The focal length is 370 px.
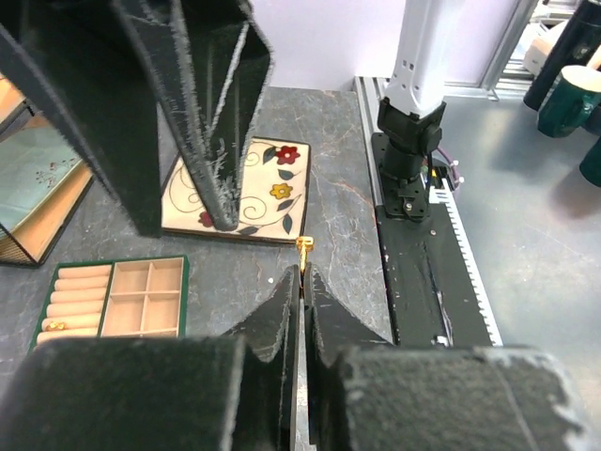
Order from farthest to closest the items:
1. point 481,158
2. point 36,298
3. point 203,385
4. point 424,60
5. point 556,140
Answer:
point 556,140 → point 481,158 → point 36,298 → point 424,60 → point 203,385

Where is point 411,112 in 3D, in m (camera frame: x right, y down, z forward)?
(0.135, -0.146, 0.468)

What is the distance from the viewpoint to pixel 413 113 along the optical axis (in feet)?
1.528

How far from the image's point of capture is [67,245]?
0.489 meters

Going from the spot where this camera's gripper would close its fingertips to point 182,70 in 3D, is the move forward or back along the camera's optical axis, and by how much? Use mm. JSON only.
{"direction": "back", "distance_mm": 35}

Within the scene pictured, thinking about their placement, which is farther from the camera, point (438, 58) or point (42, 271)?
point (42, 271)

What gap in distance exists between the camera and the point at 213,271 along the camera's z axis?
48.1cm

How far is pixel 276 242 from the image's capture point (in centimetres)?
50.4

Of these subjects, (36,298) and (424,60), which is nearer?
(424,60)

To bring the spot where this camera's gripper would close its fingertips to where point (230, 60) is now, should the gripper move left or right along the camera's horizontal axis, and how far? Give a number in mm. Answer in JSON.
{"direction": "left", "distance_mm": 27}

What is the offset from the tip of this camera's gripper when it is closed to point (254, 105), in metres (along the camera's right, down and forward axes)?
(-0.021, -0.070, 0.008)

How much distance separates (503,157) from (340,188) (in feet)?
1.053

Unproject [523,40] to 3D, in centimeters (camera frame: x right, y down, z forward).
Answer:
(54.1, -46.2, 90.5)

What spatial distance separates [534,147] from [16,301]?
2.799ft

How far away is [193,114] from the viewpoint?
0.123m

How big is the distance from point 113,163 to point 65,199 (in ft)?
1.530

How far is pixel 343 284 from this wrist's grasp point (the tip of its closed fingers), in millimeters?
342

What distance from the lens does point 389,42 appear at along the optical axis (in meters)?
0.758

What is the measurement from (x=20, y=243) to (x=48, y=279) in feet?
0.201

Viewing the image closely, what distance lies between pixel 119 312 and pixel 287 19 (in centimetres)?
60.2

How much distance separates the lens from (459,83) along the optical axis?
811 millimetres

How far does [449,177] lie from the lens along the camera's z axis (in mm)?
623

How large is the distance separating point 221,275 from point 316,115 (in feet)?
1.277

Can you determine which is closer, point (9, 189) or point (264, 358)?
point (264, 358)

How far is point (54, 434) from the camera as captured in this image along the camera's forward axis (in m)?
0.029

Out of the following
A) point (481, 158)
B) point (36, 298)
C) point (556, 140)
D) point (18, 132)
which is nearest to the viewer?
point (36, 298)

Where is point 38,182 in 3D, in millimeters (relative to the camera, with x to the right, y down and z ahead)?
(-384, -63, 522)
